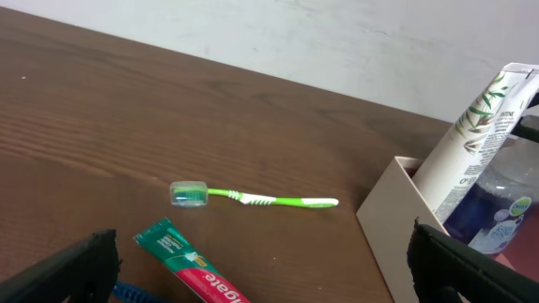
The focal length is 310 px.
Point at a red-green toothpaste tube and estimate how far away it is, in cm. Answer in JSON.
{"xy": [160, 238], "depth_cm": 25.8}
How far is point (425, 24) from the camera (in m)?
0.56
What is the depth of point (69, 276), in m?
0.07
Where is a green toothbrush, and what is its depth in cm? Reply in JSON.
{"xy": [190, 191], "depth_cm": 30.8}
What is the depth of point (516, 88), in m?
0.24
